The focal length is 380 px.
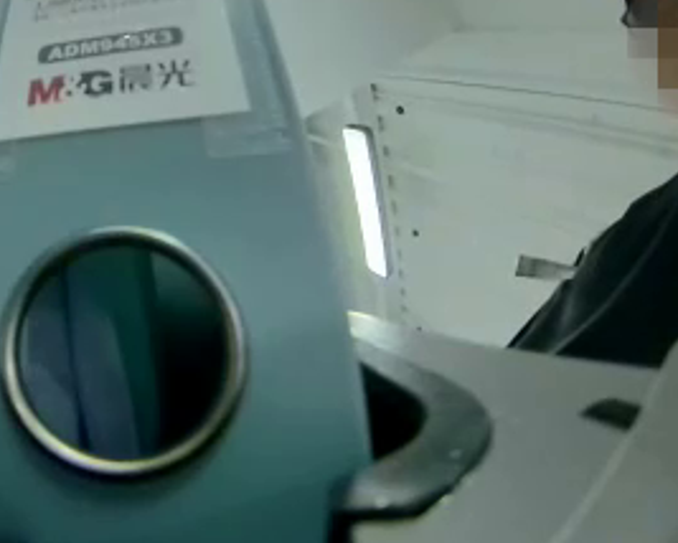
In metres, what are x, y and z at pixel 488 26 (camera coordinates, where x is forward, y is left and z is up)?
(1.778, -0.844, 1.112)

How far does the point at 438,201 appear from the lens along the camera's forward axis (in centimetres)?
290.8

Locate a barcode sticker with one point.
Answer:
(107, 24)

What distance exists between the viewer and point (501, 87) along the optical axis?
1.989 metres

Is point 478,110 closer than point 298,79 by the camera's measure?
No

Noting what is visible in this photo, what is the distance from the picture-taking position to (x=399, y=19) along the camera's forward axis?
1.578 meters

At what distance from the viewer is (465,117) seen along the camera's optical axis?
7.459 ft

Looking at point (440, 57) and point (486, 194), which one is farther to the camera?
point (486, 194)

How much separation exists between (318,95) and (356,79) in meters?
0.221

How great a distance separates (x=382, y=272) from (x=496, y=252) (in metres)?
0.804

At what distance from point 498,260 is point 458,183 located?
0.584 m

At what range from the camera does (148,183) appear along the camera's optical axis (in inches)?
2.80

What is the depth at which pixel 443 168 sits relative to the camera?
2.669 metres

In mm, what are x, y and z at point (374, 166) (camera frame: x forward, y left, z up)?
(2447, -239, 627)

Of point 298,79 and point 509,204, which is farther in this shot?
point 509,204

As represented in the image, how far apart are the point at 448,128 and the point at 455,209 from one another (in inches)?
23.94

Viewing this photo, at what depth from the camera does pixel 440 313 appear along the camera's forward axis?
372.4 cm

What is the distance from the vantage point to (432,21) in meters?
1.743
